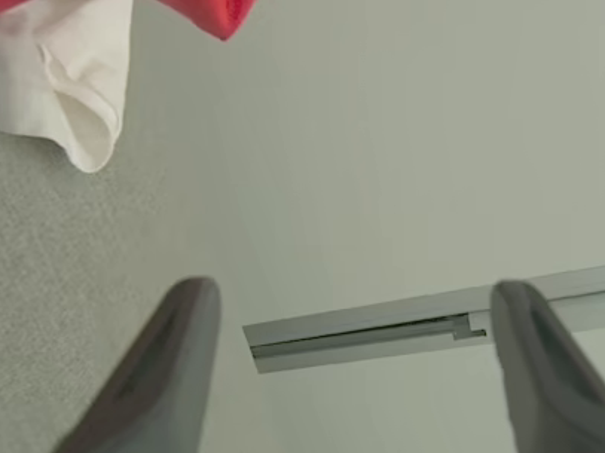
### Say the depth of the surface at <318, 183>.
About 28.5 in from the camera.

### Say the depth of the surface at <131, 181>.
About 13.5 in from the camera.

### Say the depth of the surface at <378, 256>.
About 29.3 in from the camera.

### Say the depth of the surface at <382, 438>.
About 32.4 in from the camera.

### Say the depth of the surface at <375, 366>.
About 31.1 in from the camera.

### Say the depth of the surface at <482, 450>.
About 31.7 in from the camera.

